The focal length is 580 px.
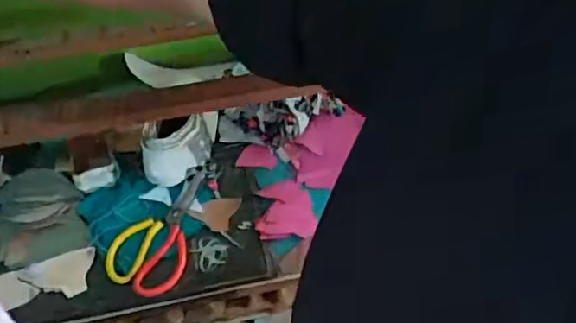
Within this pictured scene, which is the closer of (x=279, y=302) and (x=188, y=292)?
(x=188, y=292)

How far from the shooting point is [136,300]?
2.721 ft

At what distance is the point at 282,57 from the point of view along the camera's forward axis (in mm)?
341

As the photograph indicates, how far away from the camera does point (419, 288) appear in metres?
0.47

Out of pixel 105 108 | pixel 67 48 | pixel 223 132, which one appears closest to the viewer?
pixel 105 108

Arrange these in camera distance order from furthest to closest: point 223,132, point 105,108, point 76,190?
1. point 223,132
2. point 76,190
3. point 105,108

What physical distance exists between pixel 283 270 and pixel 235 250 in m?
0.08

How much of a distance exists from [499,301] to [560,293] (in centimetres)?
4.7

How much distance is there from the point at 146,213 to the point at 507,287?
0.56 meters

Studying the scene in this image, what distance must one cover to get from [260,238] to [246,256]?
0.120 ft

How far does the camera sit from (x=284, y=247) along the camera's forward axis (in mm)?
867

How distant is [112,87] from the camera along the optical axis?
43.85 inches

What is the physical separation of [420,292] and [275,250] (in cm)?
41.1

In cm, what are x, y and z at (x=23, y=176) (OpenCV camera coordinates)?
(-40.3, 2.3, 89.0)

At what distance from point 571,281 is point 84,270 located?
0.64 meters

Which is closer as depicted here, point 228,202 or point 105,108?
point 105,108

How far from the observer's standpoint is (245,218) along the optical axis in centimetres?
89.0

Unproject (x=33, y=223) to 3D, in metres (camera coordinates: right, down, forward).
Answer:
(-0.365, 0.089, 0.836)

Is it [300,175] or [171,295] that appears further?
[300,175]

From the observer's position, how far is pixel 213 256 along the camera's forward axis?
0.85m

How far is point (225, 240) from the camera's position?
0.87m

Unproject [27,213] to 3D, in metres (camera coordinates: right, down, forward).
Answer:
(-0.375, 0.075, 0.839)

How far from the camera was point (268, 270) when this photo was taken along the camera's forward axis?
845 mm
